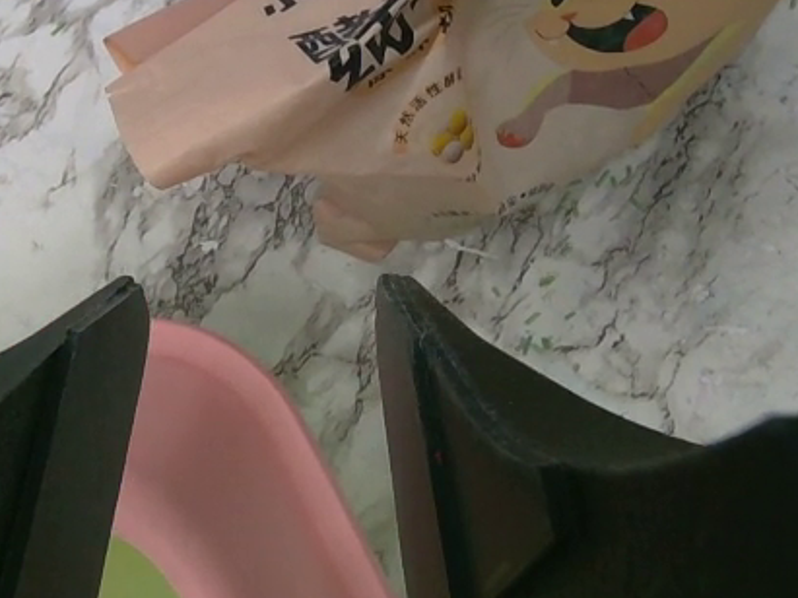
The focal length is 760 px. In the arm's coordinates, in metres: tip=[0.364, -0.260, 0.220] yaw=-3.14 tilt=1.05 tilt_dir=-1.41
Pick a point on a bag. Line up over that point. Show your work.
Bag: pixel (511, 18)
Spot straight below the gripper: (397, 306)
Error right in the image ≈ 0.052 m
Error up in the image ≈ 0.084 m
Image right, in the arm's axes = (cos(yaw), sin(yaw)) = (cos(-3.14), sin(-3.14)) = (-1.000, -0.002)
Image up, in the arm's axes = (-sin(yaw), cos(yaw)) = (0.002, -1.000)
Move = error right × image right + error up × image up = 0.052 × (-1.000, -0.002) + 0.084 × (0.002, -1.000) = (-0.052, -0.084) m
Goal = tip + move = (0.364, -0.260) + (-0.052, -0.084) = (0.312, -0.344) m
Distance to move = √((-0.052)² + (-0.084)²) = 0.099 m
Lined up before the move (within 0.02 m)? 0.099 ≥ 0.02, so no
